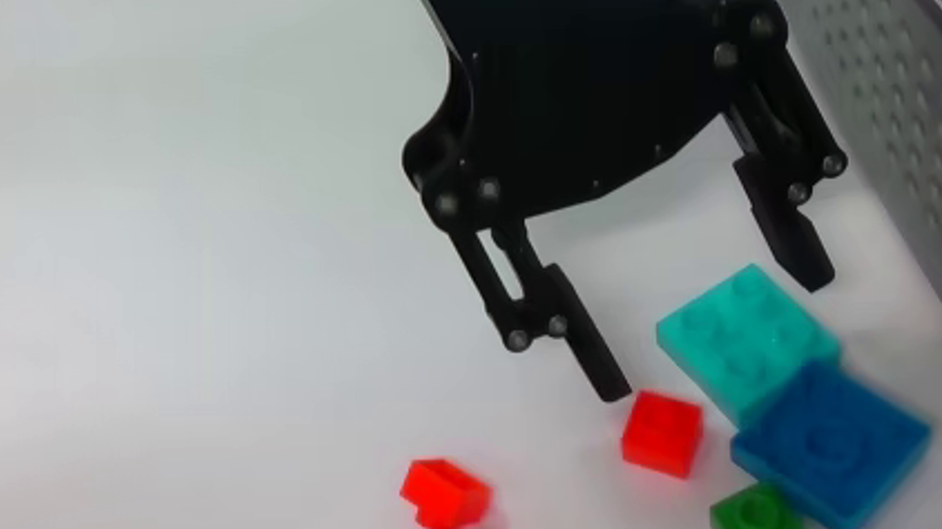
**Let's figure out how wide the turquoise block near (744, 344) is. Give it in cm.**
3.2 centimeters.

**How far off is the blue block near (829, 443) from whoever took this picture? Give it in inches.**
12.1 inches.

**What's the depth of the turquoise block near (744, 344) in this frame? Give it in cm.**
32.9 centimeters.

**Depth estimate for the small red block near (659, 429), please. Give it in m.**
0.323 meters.

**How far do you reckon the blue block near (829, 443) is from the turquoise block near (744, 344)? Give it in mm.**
30 millimeters.

